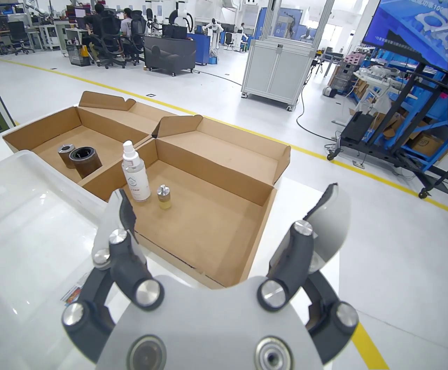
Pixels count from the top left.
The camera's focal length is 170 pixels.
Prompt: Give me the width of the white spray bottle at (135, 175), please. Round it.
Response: approx. 4 centimeters

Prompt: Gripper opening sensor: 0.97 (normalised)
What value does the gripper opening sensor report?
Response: 0.97 (normalised)

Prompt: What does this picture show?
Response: It shows a robot-style gripper facing open cardboard boxes with a few small items inside, in a bright workshop or lab.

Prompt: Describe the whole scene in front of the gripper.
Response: A two-fingered gripper points towards two open cardboard boxes on a white surface; one holds a white bottle and a small metal-topped item, and the other holds dark cylindrical objects. A clear plastic container sits at the left. Behind is a bright workshop or lab with a pale floor, yellow floor lines, equipment, a screen and people seated in the distance.

